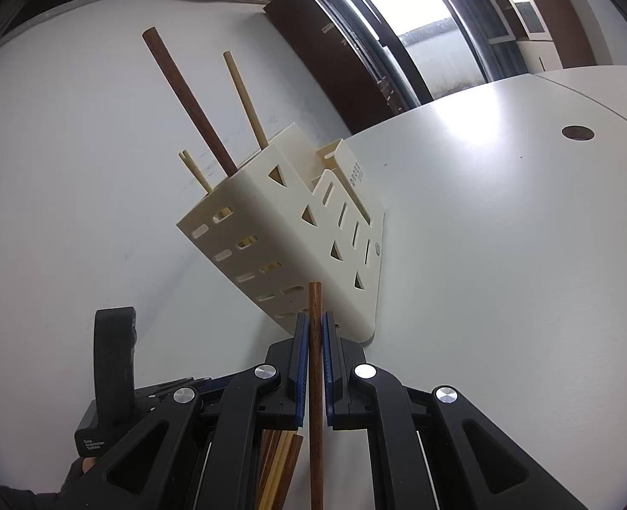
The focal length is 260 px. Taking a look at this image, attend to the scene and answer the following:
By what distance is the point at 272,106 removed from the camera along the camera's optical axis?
1212mm

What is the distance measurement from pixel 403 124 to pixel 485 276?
1.549 ft

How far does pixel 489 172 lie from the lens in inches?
9.60

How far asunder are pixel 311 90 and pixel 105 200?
149.6 centimetres

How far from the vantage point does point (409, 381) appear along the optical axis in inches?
6.27

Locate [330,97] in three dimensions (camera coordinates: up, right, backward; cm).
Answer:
(120.1, 12.3, -173.0)

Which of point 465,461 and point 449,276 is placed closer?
point 465,461

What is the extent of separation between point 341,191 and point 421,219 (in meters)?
0.100

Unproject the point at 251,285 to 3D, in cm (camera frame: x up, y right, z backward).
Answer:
(-2.1, -4.3, -17.7)

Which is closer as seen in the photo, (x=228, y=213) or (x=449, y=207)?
(x=228, y=213)

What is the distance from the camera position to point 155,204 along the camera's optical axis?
69.5 centimetres

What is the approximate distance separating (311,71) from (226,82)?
0.928 meters

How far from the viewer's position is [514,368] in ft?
0.368

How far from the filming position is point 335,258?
0.598ft

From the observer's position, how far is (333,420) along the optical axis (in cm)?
6.6

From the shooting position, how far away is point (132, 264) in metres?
0.613

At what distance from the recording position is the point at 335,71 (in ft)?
5.132

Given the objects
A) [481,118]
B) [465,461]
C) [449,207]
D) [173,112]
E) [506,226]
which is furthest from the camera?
[173,112]

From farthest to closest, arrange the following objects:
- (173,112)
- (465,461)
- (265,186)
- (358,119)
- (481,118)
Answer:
1. (358,119)
2. (173,112)
3. (481,118)
4. (265,186)
5. (465,461)

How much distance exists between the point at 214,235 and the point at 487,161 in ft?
1.026

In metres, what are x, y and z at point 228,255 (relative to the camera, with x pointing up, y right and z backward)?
(0.000, -0.055, -0.162)
